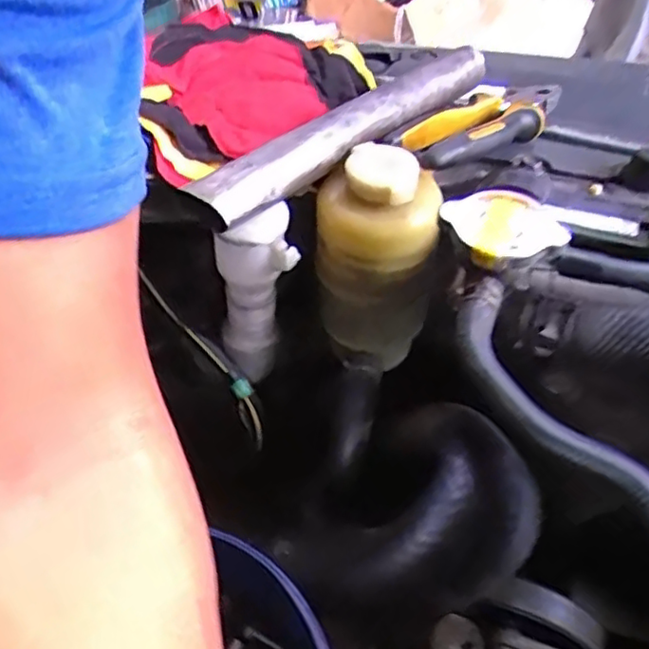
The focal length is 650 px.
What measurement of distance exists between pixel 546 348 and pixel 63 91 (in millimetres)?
229

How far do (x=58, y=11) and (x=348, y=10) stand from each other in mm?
1681

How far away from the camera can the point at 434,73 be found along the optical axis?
420 mm

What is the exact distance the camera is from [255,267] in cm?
36.4

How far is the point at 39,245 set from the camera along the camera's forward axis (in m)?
0.184

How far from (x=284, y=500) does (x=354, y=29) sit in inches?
58.98

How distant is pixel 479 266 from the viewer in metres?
0.286

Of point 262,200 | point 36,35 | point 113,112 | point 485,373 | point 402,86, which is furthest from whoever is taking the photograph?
point 402,86

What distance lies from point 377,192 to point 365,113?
0.210ft

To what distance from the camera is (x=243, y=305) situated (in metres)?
0.394

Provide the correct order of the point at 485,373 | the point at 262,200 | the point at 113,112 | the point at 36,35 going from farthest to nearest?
the point at 262,200 > the point at 485,373 > the point at 113,112 > the point at 36,35

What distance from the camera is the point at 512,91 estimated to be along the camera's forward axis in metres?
0.459

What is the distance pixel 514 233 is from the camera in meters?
0.290

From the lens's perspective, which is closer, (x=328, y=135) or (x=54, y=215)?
(x=54, y=215)

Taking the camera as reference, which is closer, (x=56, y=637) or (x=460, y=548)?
(x=56, y=637)

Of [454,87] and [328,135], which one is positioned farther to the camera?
[454,87]

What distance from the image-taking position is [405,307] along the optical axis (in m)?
0.414

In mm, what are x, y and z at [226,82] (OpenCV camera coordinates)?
(-65, -160, 431)

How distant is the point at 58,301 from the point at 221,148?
21.7cm

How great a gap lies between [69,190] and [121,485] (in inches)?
3.63

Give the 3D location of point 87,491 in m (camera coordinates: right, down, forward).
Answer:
(-0.072, 0.051, 0.199)

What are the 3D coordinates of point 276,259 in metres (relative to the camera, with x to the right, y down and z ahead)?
(-0.027, -0.036, 0.365)

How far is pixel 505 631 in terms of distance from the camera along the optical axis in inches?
16.01
